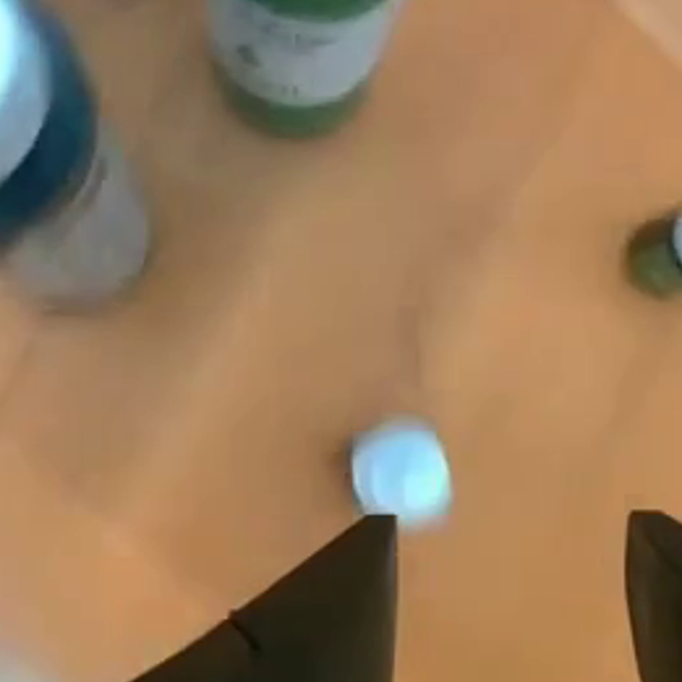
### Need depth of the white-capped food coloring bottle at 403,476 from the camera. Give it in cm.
17.1

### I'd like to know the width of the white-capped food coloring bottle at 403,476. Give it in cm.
2.0

